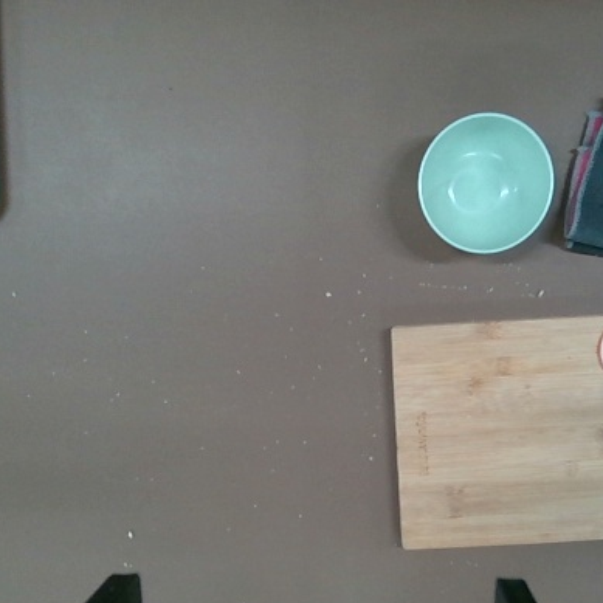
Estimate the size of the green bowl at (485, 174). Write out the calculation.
True size ≈ 12.0 cm
Edges: (485, 113), (485, 253)
Size in the image = 253 - 113 = 140 px
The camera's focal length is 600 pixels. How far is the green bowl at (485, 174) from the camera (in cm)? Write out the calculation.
Distance from the camera = focal length × true size / size in the image = 600 × 12.0 / 140 = 51.4 cm
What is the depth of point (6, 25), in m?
0.56
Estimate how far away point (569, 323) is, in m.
0.58
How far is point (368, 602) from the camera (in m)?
0.66
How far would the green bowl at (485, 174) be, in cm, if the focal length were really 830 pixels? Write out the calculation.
Distance from the camera = focal length × true size / size in the image = 830 × 12.0 / 140 = 71.1 cm
